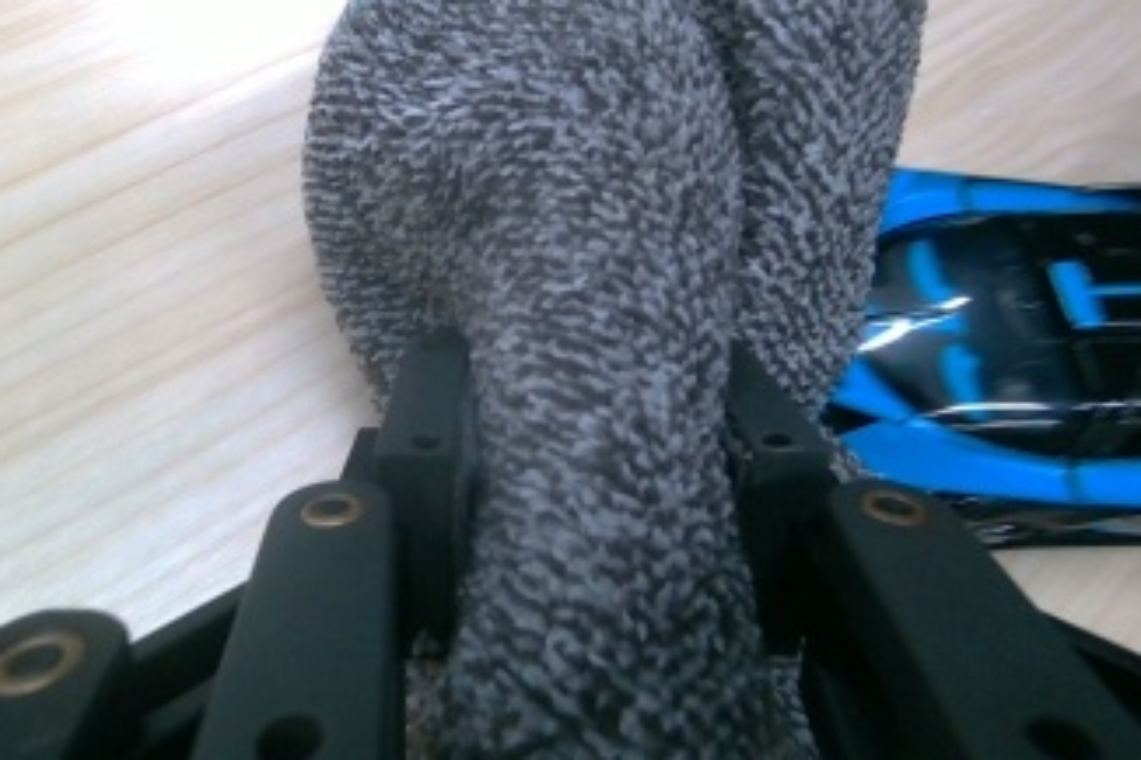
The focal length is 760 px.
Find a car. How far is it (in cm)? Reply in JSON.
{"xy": [1034, 401], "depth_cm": 11.7}
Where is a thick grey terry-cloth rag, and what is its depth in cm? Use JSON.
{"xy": [614, 89], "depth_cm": 7.9}
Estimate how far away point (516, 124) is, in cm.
8.1
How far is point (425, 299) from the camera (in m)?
0.094
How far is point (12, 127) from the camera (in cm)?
14.2
